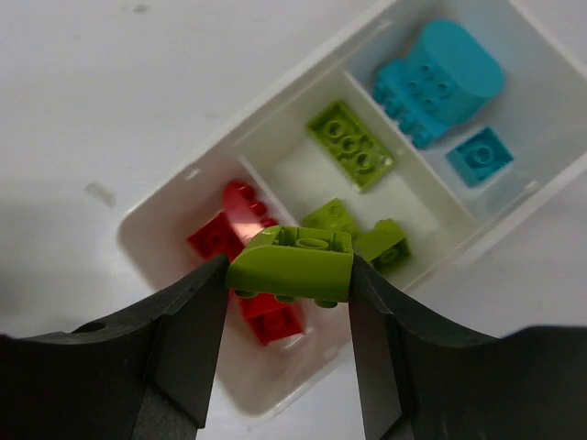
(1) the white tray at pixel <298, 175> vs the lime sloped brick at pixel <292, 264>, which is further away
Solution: The white tray.
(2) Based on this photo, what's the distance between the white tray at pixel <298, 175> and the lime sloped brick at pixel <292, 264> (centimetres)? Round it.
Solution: 16 cm.
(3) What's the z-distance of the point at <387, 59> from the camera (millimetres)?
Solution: 258 mm.
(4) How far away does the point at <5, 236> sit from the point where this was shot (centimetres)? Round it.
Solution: 31 cm.
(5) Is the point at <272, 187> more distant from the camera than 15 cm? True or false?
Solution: True.
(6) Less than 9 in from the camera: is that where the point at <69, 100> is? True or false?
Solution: False.
